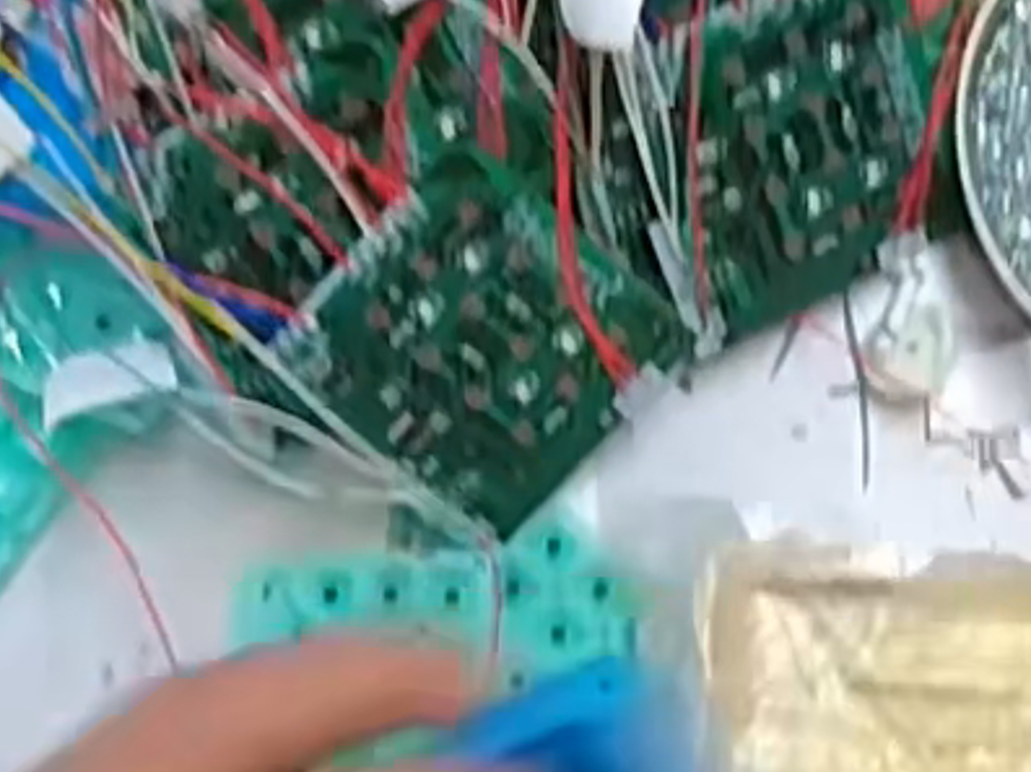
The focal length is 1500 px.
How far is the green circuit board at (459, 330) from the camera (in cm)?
33.6
